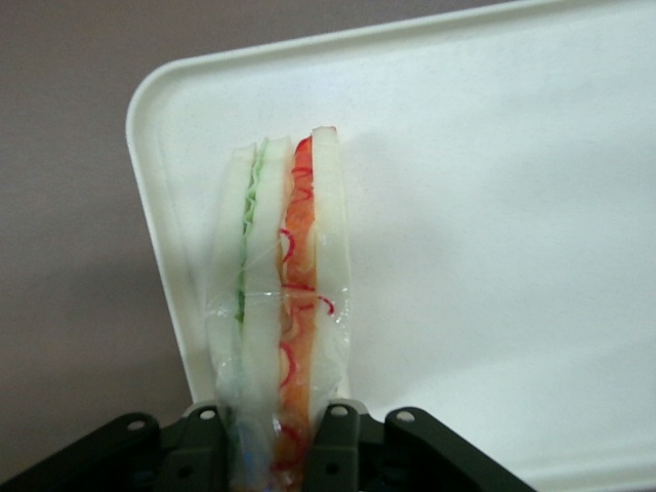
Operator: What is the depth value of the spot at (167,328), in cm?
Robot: around 22.8 cm
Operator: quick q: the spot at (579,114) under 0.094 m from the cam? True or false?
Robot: false
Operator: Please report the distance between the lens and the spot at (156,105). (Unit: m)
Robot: around 0.199 m
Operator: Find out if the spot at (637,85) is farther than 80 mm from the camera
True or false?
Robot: true
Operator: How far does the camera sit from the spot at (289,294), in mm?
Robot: around 130 mm
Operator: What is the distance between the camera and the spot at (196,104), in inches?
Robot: around 7.9 in
